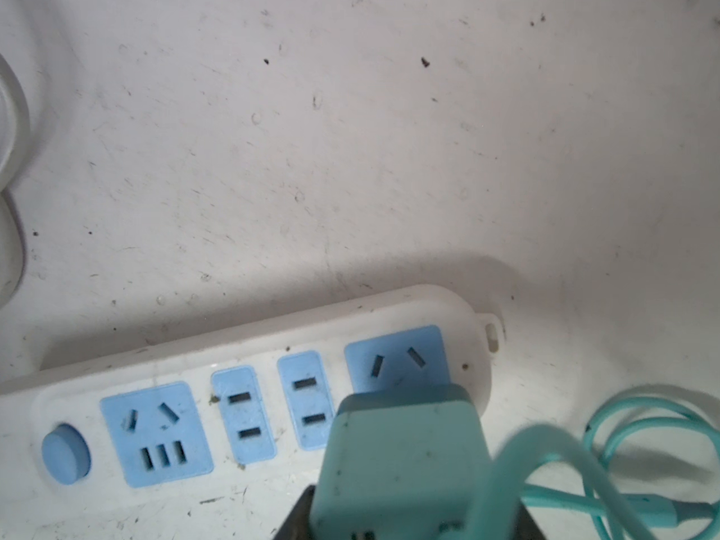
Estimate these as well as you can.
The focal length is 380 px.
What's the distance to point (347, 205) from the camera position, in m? 0.154 m
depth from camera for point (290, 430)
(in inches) 5.4 in
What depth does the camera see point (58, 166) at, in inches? 6.7 in
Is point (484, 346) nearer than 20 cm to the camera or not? Yes
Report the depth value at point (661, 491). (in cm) 14.7 cm
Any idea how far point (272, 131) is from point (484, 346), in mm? 111 mm
